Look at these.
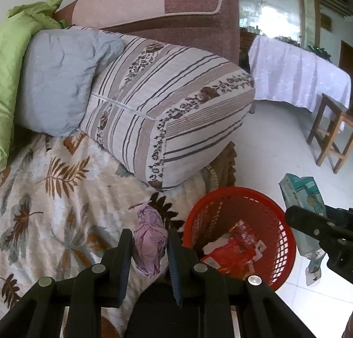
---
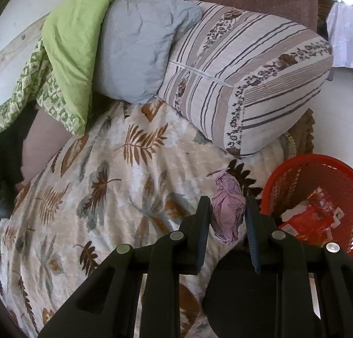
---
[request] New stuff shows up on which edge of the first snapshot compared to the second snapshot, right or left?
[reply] right
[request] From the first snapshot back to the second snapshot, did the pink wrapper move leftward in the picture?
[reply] no
